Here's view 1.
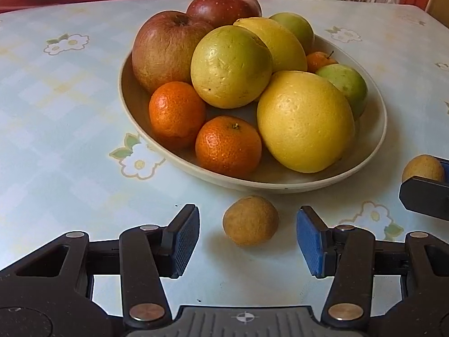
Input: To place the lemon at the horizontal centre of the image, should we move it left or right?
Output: left
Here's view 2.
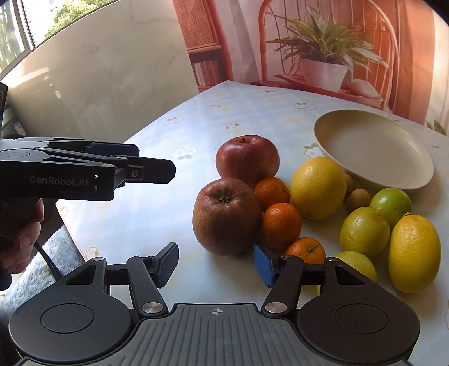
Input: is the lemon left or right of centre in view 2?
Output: right
